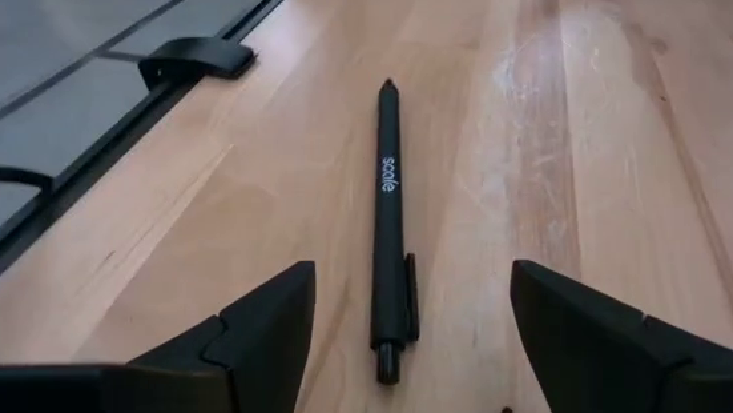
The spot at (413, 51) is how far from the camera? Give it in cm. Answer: 24
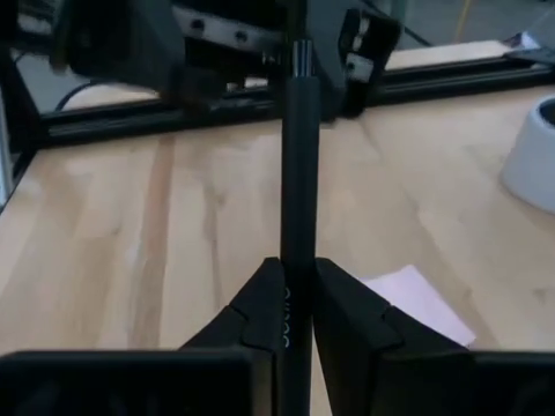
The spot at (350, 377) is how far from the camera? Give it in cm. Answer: 7
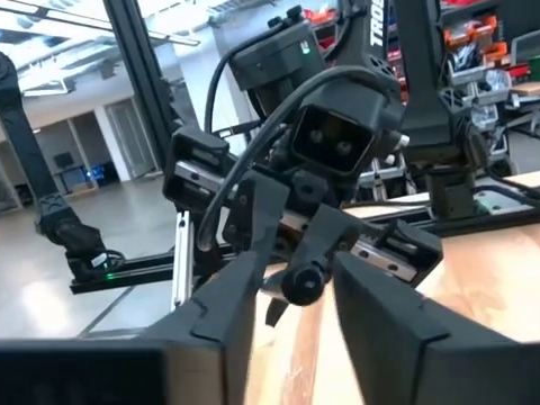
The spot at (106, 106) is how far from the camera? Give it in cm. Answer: 495
